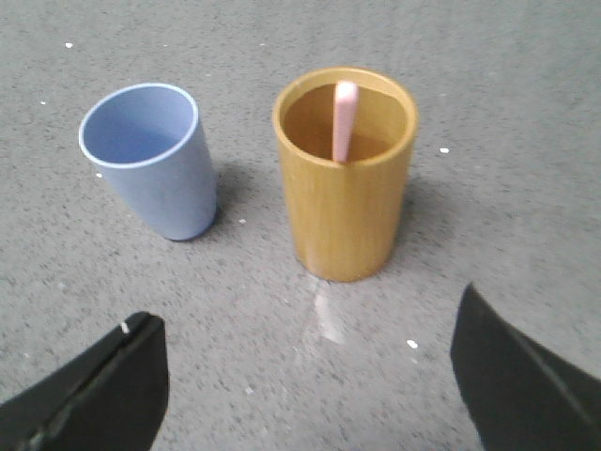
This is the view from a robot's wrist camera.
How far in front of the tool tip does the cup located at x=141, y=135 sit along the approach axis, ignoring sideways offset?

25.0 centimetres

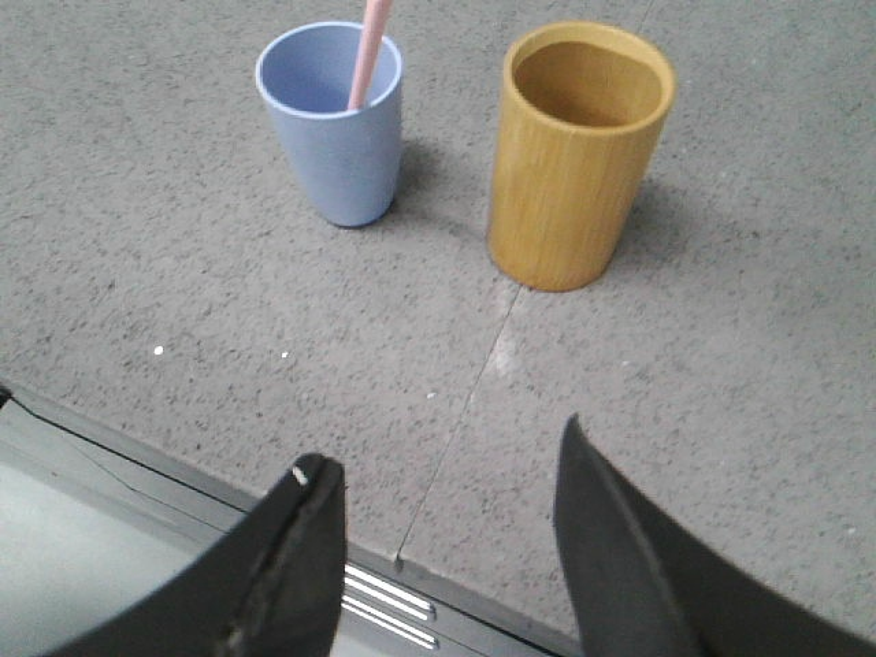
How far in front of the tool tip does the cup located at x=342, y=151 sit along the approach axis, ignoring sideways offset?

27.2 centimetres

